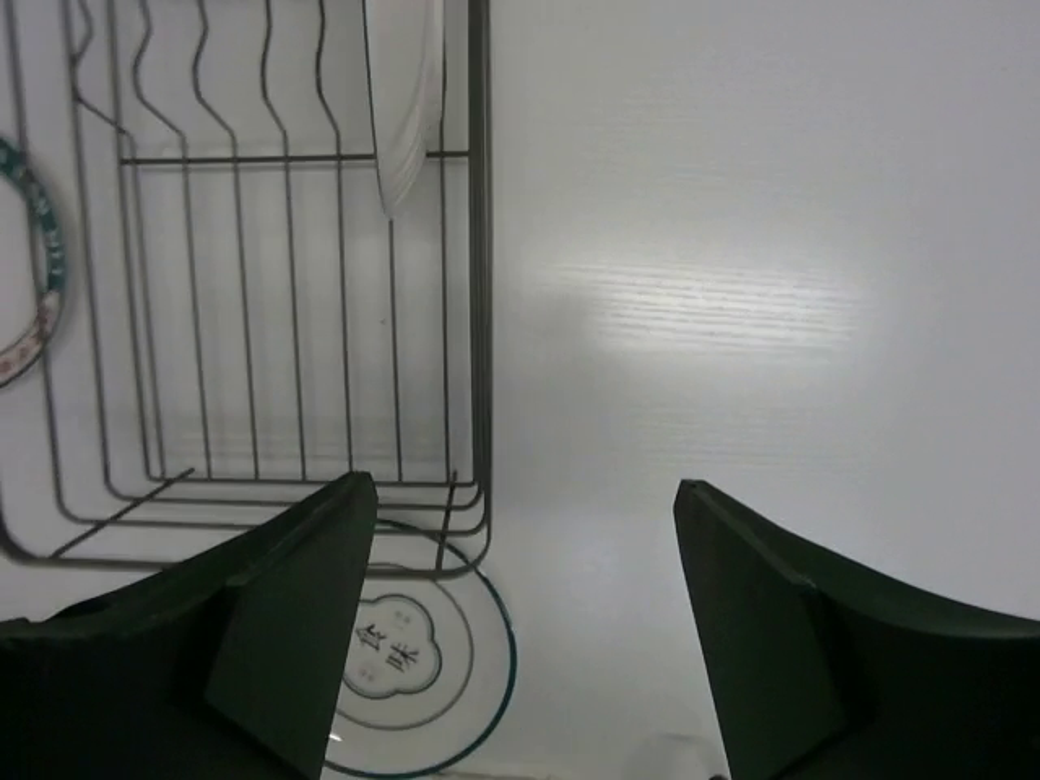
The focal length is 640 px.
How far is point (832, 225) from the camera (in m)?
0.369
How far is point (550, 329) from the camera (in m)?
0.386
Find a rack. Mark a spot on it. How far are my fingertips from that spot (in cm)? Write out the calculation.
Where the fingertips would meet: pixel (519, 491), depth ~ 14.9 cm
Rack: pixel (265, 340), depth ~ 39.7 cm
Ahead = object depth - fingertip depth = 39.7 - 14.9 = 24.8 cm
Right of the fingertips ~ -16.3 cm
Down from the fingertips ~ -5.7 cm
Total distance = sqrt(ahead**2 + right**2 + down**2) = sqrt(24.8**2 + (-16.3)**2 + (-5.7)**2) = 30.2 cm
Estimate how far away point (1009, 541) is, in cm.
39.0
